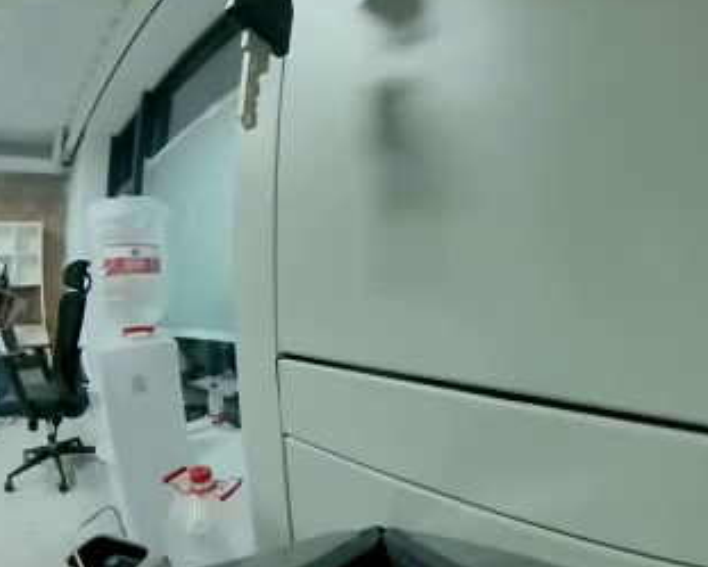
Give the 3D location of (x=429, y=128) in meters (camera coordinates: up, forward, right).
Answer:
(0.041, 0.089, 0.019)

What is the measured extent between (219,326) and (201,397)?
45.6 centimetres

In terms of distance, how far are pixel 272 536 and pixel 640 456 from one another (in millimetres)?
155

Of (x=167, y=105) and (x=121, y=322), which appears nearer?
(x=121, y=322)

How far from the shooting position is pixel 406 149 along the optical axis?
0.307ft

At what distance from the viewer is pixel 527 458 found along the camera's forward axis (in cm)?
6.7

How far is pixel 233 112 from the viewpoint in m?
1.71

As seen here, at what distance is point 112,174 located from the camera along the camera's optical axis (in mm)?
3164

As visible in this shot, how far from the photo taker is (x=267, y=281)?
0.13 meters

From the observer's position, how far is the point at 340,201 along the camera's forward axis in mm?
108

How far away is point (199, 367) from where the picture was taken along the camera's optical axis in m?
2.20

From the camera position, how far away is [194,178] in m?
1.96

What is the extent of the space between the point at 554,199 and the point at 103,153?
425.9cm

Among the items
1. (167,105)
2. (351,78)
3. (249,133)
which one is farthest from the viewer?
(167,105)

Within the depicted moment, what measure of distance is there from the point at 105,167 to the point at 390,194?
4.17 metres

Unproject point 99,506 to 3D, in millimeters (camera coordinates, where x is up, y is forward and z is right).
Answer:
(-1048, 1306, -1352)

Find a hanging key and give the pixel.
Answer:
[262, 5]

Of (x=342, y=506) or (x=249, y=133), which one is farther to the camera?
(x=249, y=133)
